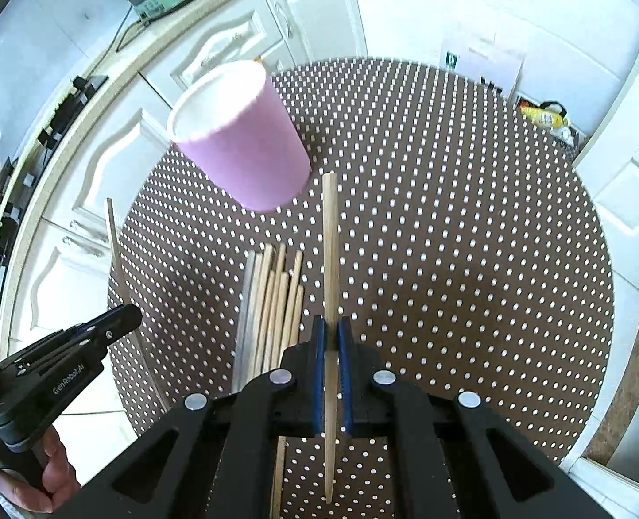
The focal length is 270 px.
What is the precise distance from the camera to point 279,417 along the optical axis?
0.064 m

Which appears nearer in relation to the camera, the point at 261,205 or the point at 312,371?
the point at 312,371

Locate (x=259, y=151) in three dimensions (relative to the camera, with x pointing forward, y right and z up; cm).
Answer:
(16.9, -4.1, 7.2)

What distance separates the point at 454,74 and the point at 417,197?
0.183m

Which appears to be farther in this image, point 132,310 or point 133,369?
point 133,369

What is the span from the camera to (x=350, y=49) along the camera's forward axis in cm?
84.7

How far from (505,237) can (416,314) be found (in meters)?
0.095

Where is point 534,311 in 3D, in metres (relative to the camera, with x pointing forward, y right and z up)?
(0.155, 0.160, -0.040)

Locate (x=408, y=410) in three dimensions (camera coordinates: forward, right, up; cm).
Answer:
(6.0, 2.3, -3.9)

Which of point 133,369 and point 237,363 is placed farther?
point 133,369

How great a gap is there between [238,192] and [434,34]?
962 mm

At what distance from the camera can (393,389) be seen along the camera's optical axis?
0.070m

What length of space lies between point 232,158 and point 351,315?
137 mm

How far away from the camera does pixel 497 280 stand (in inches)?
6.69

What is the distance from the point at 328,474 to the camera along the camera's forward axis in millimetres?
147

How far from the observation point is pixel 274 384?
73 mm

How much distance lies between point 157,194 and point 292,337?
0.811 feet

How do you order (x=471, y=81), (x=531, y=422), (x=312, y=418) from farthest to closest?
(x=471, y=81) → (x=531, y=422) → (x=312, y=418)

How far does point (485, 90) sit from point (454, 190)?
5.87 inches

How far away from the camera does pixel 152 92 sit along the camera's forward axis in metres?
0.453

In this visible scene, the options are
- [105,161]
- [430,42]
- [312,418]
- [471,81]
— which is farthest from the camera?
[430,42]

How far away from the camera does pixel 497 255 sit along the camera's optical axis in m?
0.176

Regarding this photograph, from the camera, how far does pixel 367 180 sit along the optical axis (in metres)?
0.220
